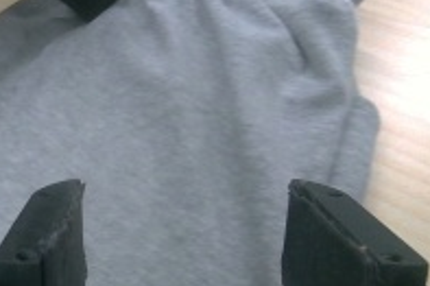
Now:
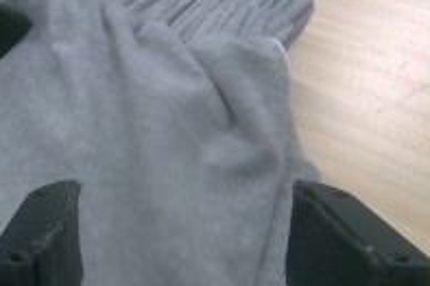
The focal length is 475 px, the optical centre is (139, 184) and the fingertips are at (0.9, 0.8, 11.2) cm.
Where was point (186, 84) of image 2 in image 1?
[267, 32]
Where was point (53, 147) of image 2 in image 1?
[151, 81]
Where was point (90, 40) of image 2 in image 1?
[179, 0]
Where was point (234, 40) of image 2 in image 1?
out of view
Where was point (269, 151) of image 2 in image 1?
[339, 86]
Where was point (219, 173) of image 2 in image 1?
[294, 104]
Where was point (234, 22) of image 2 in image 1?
out of view
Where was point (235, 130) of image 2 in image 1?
[307, 72]
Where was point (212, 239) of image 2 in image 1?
[289, 153]
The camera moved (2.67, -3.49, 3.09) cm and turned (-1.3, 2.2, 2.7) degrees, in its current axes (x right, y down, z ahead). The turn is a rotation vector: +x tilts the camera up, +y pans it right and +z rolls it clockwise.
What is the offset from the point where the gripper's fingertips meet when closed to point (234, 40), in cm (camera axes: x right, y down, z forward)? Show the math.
Match in image 1: out of view, so can't triangulate
Depth by eye: about 18.6 cm
Right of the camera = (x - centre x) * depth / focal length = (234 - 139) * 18.6 / 475 = 3.7 cm
Down from the camera = (y - centre y) * depth / focal length = (40 - 184) * 18.6 / 475 = -5.6 cm
From the fingertips = (right, down, depth) - fingertips = (3.7, -5.6, 18.6) - (0.9, 0.8, 11.2) = (2.8, -6.4, 7.4) cm
Between the fingers? no
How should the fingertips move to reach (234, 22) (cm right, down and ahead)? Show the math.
Match in image 1: out of view, so can't triangulate
Depth by eye: about 19.6 cm
Right of the camera = (x - centre x) * depth / focal length = (234 - 139) * 19.6 / 475 = 3.9 cm
Down from the camera = (y - centre y) * depth / focal length = (22 - 184) * 19.6 / 475 = -6.7 cm
From the fingertips = (right, down, depth) - fingertips = (3.9, -6.7, 19.6) - (0.9, 0.8, 11.2) = (3.0, -7.5, 8.4) cm
Between the fingers? no
